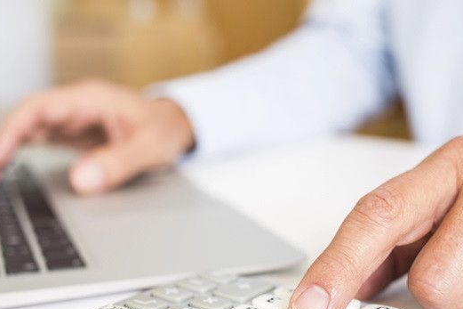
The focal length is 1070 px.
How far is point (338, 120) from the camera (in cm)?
75.8
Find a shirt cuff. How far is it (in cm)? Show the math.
Position in the image: (203, 112)
Edge pixels: (178, 79), (232, 149)
Apparent span = √((232 − 178)² + (149 − 79)²) = 88 px
True span ≈ 5.7 cm
Depth = focal length × true span ÷ apparent span = 1070 × 5.7 ÷ 88 = 69.3 cm
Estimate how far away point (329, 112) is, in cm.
74.4
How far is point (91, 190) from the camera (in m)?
0.58
